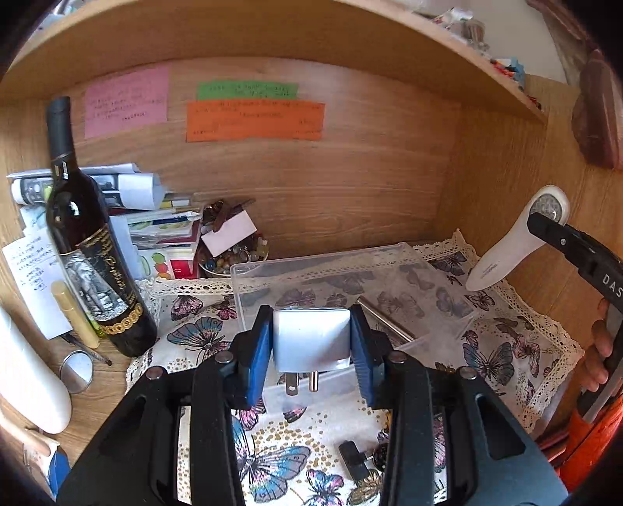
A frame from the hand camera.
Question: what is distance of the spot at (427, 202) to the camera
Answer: Close to 0.489 m.

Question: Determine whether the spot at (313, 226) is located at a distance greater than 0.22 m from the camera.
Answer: Yep.

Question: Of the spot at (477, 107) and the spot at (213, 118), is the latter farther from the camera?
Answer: Nope.

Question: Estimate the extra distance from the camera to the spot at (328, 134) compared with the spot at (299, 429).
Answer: Something like 0.170 m.

